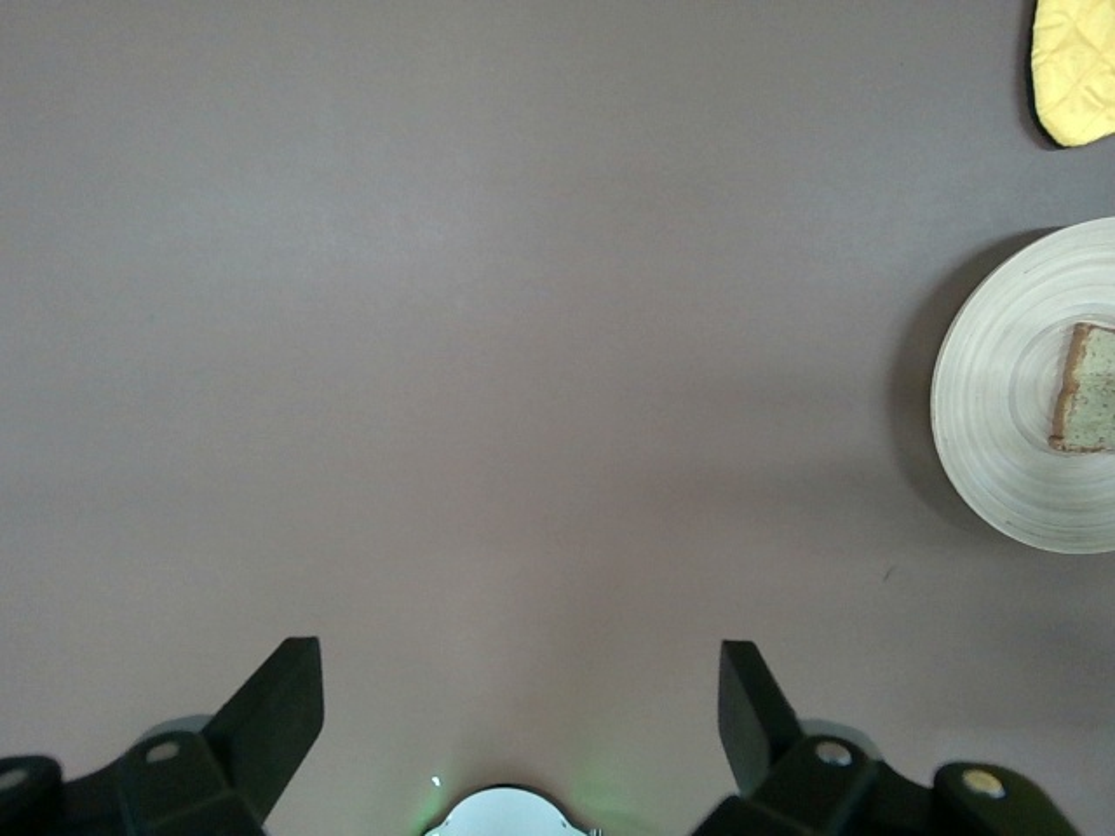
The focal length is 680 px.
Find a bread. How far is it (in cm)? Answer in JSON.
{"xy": [1086, 401], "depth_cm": 61.6}
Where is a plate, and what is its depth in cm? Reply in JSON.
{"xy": [1047, 497], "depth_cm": 62.6}
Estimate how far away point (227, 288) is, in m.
0.62
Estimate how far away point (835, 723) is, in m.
0.70
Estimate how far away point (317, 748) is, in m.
0.71
